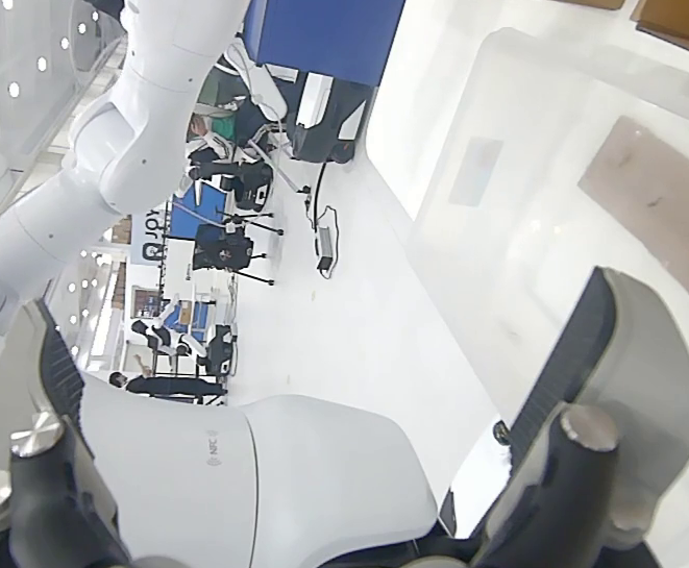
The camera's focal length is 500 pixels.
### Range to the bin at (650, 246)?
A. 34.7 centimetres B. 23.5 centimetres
A. 34.7 centimetres

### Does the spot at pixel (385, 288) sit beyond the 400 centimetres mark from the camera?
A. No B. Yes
A. No

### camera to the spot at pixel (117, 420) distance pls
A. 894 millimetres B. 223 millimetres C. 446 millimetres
C. 446 millimetres

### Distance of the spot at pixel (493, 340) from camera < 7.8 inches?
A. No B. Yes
A. No

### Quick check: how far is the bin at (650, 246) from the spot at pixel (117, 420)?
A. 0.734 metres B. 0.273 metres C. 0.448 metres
C. 0.448 metres

